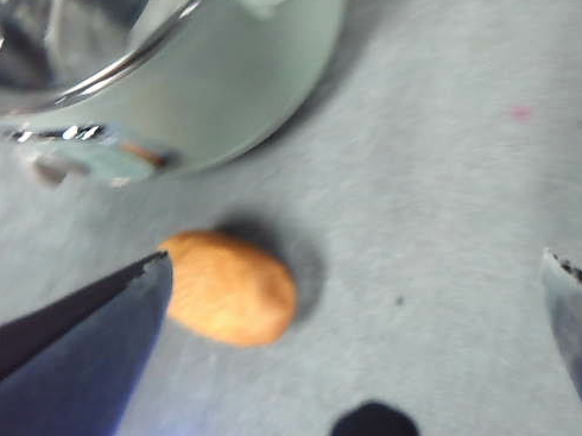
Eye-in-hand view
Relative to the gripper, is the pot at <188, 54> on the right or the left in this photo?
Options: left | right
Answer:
left
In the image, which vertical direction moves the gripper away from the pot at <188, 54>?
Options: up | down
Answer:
down
